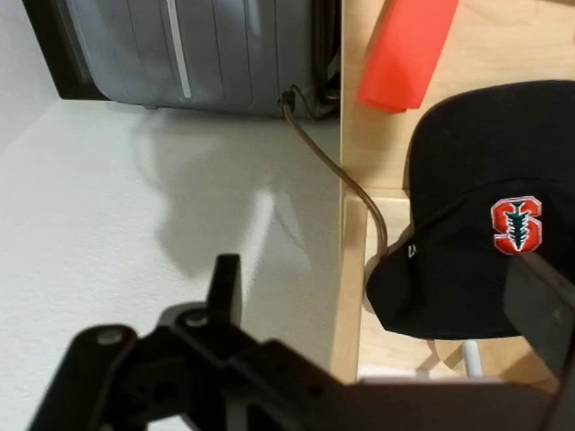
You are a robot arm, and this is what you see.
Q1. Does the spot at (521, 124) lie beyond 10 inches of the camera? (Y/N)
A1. Y

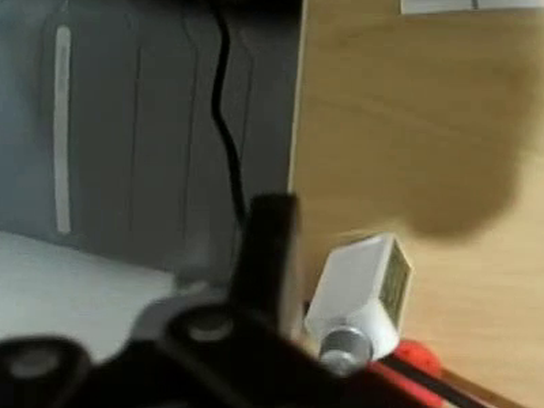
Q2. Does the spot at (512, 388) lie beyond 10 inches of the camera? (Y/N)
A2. Y

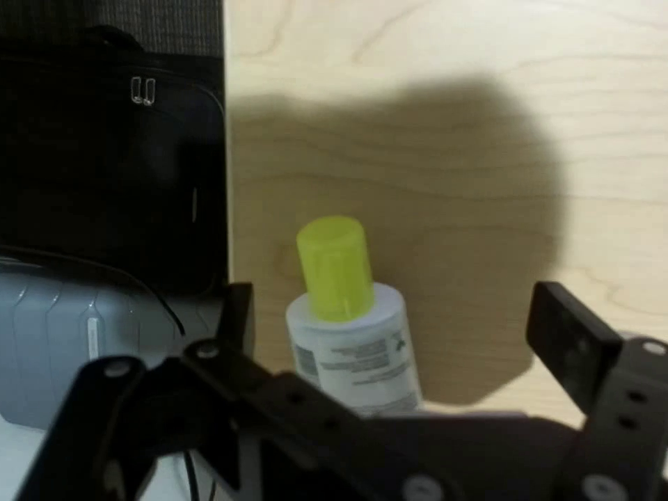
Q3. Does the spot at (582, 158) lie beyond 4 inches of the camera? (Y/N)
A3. Y

